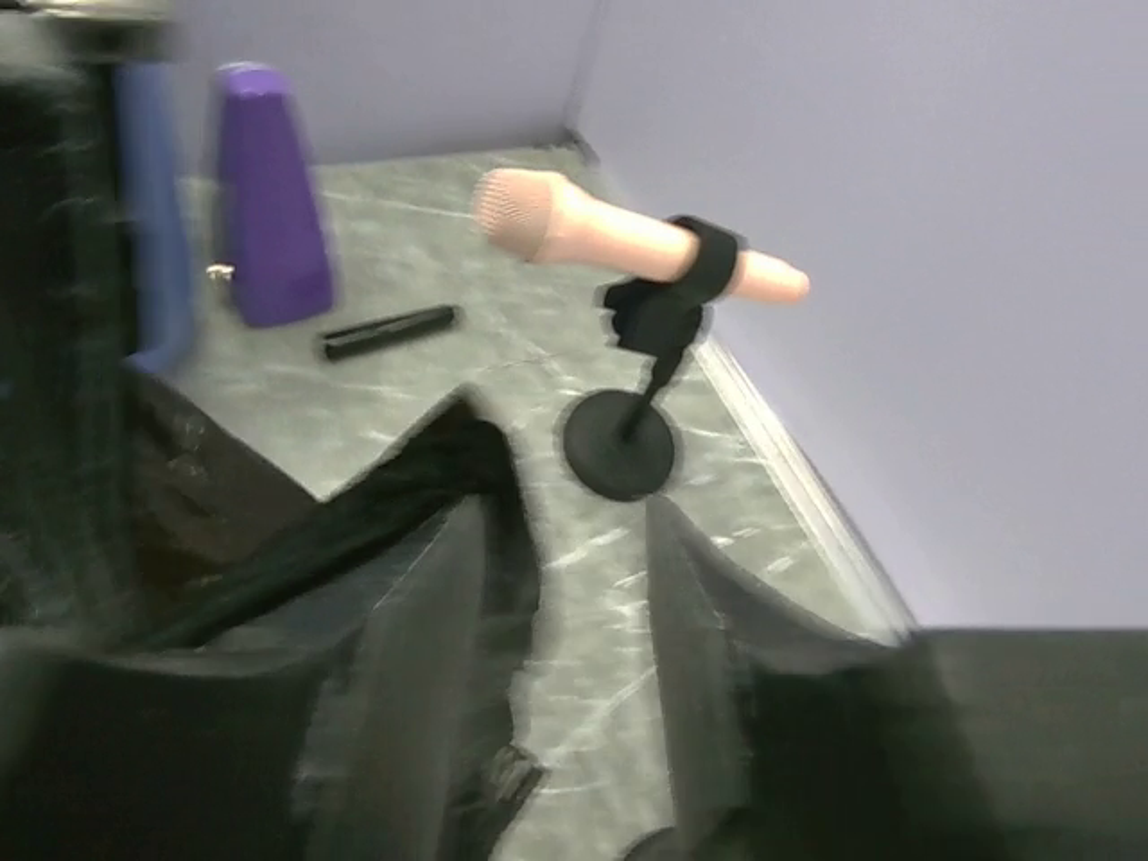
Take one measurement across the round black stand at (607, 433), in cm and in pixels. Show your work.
Physical size: about 10.5 cm
Edges: (577, 403), (661, 487)
Size in pixels = sqrt((661 - 577)^2 + (487 - 403)^2) = 119 px
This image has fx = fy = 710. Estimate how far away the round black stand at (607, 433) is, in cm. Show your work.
Depth = focal length * physical size / size in pixels = 710 * 10.5 / 119 = 62.6 cm
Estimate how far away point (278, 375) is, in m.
0.583
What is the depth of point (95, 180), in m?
0.118
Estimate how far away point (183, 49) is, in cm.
60.4
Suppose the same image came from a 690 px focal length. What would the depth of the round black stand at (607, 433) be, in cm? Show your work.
Depth = focal length * physical size / size in pixels = 690 * 10.5 / 119 = 60.9 cm
